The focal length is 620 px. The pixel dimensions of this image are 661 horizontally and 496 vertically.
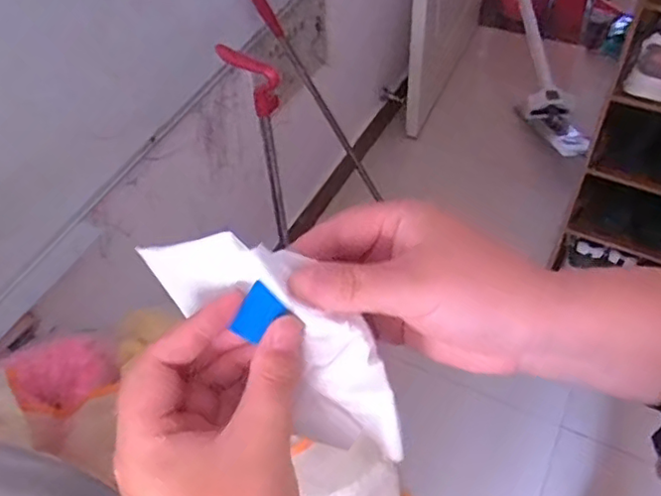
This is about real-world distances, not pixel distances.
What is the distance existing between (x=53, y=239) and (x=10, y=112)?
0.190 meters

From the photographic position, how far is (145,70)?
99.4 centimetres

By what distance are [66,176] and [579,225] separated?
1.050 m

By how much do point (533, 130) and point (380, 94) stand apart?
0.464m

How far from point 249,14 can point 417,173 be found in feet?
3.245

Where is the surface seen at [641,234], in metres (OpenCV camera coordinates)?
(0.665, -0.029, 1.329)

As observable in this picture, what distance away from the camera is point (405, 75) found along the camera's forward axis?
5.833 feet

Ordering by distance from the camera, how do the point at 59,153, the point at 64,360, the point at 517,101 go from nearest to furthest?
1. the point at 64,360
2. the point at 59,153
3. the point at 517,101

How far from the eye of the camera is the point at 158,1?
97.8cm

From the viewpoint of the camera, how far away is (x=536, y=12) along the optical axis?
2.174 metres

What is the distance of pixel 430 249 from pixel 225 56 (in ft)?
2.298

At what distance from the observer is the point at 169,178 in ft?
3.665

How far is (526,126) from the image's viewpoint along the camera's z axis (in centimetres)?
182.7

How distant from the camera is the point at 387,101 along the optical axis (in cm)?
178.8

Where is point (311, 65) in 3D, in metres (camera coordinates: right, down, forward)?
(-0.044, -0.411, 1.403)

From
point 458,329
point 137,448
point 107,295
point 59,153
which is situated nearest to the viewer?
point 137,448

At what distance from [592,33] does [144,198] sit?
67.68 inches

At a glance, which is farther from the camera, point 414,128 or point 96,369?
point 414,128

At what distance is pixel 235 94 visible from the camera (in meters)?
1.214

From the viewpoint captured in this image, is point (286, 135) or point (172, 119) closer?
point (172, 119)

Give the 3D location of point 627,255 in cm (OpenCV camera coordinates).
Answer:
(64.2, 1.6, 134.3)

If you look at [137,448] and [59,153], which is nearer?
[137,448]

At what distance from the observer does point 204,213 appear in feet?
4.049
